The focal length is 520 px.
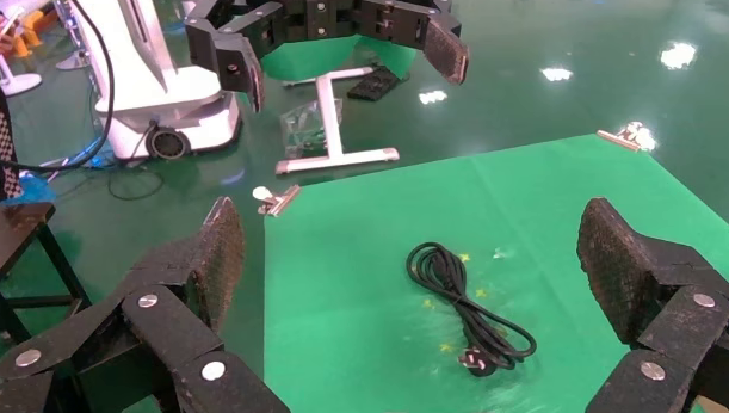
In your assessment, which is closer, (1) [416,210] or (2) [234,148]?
(1) [416,210]

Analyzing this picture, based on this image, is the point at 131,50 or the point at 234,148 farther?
the point at 234,148

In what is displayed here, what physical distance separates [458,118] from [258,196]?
5.699ft

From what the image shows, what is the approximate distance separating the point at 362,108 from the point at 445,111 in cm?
40.6

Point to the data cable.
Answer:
(462, 308)

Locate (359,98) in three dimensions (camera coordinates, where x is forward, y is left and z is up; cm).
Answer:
(264.6, 2.4, 55.5)

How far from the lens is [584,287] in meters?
0.59

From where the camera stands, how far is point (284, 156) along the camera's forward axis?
7.589 ft

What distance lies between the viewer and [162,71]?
2.23 metres

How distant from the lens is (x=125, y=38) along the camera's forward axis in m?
2.04

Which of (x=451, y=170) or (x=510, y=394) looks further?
(x=451, y=170)

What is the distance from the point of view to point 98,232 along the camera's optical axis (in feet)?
6.37

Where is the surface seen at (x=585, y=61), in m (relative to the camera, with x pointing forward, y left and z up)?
(2.717, -1.181, 0.777)

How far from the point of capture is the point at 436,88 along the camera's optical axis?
2.62 metres

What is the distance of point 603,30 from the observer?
3.05 m

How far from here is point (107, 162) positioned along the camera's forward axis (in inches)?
91.28

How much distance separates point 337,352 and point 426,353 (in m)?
0.09

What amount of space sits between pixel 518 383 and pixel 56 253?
48.37 inches
